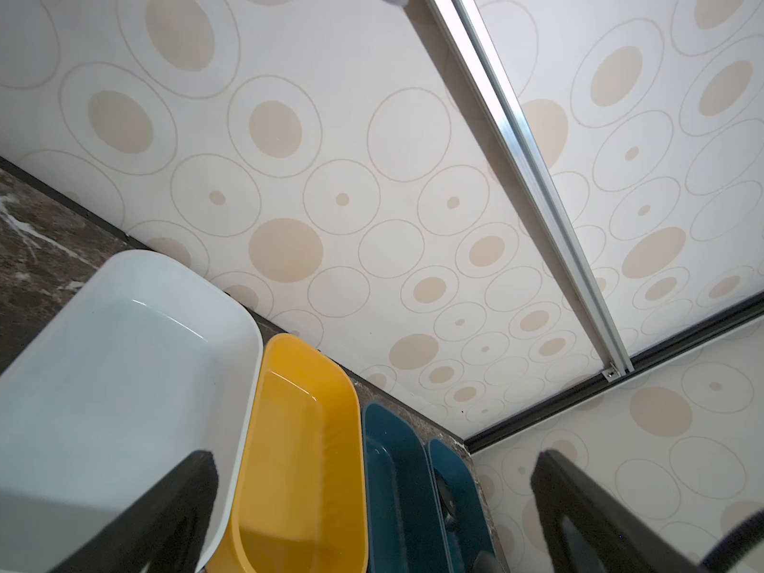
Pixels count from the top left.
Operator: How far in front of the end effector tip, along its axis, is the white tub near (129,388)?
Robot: 16.2 cm from the fingertips.
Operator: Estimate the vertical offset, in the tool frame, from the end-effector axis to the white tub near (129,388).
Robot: The gripper should go 12.5 cm down.
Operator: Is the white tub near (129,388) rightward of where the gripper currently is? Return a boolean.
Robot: false
